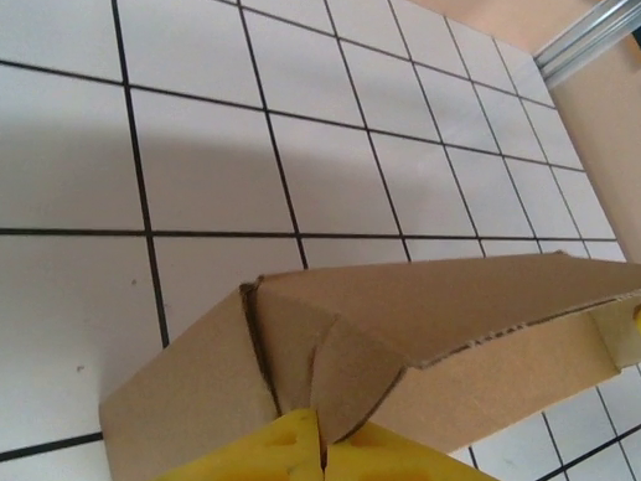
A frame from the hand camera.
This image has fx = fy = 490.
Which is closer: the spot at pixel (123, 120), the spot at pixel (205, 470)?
spot at pixel (205, 470)
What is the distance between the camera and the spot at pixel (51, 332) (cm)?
21.8
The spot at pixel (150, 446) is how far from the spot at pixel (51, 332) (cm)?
8.7
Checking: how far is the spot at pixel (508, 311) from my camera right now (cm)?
10.1
